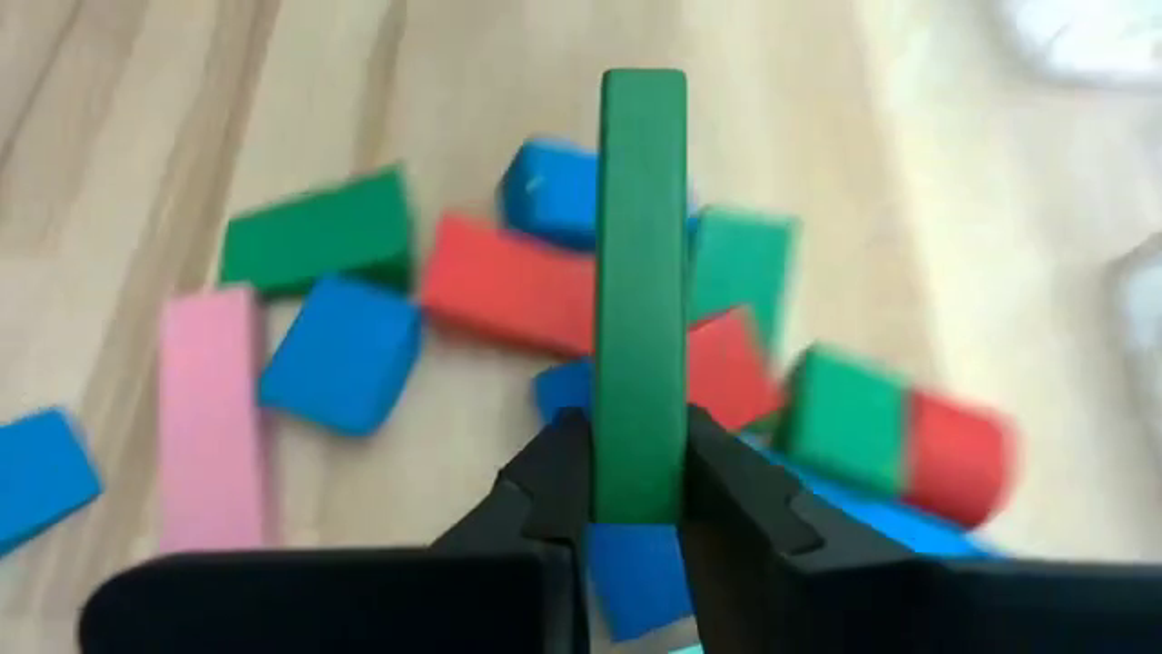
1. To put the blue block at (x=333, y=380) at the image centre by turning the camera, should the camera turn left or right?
left
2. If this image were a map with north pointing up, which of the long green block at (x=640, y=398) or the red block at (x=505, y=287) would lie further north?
the red block
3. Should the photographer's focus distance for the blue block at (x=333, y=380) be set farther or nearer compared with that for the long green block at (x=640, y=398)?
farther
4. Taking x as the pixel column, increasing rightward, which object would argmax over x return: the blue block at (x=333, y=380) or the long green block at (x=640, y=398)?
the long green block
